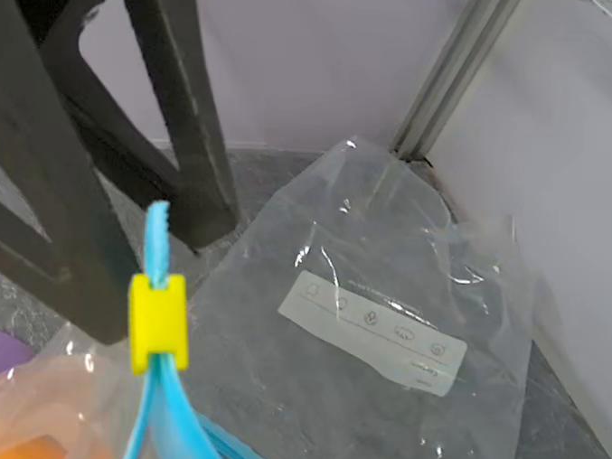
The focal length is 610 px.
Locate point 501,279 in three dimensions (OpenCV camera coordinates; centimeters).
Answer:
(17.2, 4.7, 69.0)

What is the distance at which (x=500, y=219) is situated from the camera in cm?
73.3

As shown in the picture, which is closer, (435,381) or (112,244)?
(112,244)

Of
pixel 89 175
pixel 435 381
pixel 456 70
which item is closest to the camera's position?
pixel 89 175

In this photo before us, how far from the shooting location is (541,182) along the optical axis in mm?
694

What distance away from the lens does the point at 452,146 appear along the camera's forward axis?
0.801m

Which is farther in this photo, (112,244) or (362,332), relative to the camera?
(362,332)

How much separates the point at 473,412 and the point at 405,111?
369 millimetres

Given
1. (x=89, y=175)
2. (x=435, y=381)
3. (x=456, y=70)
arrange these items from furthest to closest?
(x=456, y=70)
(x=435, y=381)
(x=89, y=175)

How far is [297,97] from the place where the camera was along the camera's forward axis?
0.738 meters

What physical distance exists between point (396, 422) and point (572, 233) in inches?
9.97

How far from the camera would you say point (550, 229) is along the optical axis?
26.89 inches

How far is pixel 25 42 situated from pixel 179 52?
34mm

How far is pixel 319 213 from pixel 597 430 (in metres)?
0.276

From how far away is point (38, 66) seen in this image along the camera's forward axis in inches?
3.59

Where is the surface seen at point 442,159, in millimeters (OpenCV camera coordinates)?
(142, -76, 815)

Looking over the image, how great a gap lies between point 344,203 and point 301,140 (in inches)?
5.43

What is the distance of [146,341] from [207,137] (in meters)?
0.042

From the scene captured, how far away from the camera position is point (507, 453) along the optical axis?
0.541 m

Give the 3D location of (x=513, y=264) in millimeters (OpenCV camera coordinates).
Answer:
(186, 33, 708)

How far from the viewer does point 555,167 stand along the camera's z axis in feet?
2.243

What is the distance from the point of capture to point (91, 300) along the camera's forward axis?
110 mm

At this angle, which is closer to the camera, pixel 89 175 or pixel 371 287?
pixel 89 175
